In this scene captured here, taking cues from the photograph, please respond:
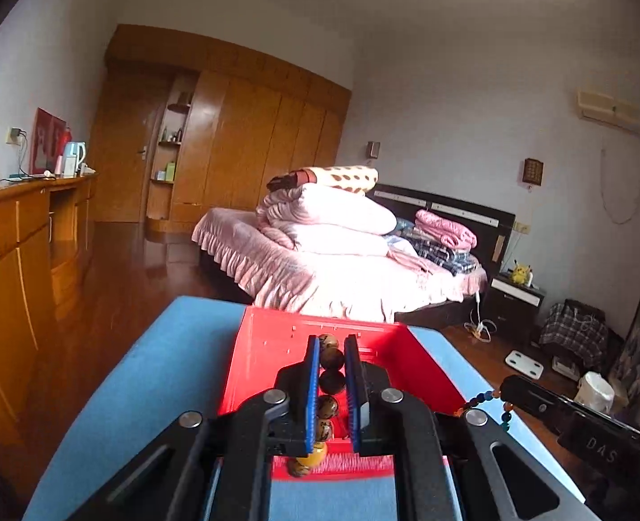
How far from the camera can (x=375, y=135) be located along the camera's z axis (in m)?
3.441

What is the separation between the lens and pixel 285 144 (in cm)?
354.0

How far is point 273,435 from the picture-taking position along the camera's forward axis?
62 mm

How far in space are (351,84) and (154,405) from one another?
4687mm

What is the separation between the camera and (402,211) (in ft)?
10.052

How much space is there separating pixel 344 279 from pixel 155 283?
4.645ft

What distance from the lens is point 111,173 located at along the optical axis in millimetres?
2692

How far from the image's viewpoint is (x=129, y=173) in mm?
2843

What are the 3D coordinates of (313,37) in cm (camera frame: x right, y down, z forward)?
(-14.4, -332.1, 310.0)

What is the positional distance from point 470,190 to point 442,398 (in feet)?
8.921

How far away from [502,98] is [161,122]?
13.100ft

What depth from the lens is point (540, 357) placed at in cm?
155.3

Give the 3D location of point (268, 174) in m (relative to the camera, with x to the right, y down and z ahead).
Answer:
(-0.702, -1.156, 3.542)

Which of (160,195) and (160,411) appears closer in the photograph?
(160,411)

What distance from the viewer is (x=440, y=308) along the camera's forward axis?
165.7 cm

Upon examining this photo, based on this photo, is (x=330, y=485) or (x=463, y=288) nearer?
(x=330, y=485)

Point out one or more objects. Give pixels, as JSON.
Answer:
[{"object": "brown wooden bead bracelet", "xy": [331, 381]}]

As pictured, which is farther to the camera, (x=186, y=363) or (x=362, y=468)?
(x=186, y=363)
